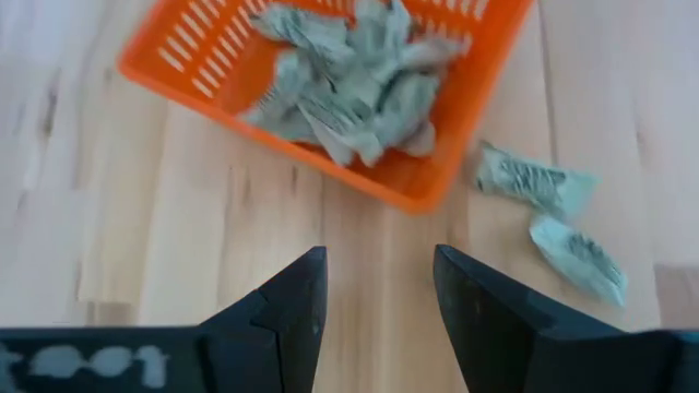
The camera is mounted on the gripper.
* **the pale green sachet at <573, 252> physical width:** 21 millimetres
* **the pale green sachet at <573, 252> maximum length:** 50 millimetres
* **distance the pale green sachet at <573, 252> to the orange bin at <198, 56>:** 213 millimetres
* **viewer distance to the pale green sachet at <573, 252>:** 164 millimetres
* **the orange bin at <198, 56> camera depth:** 187 millimetres
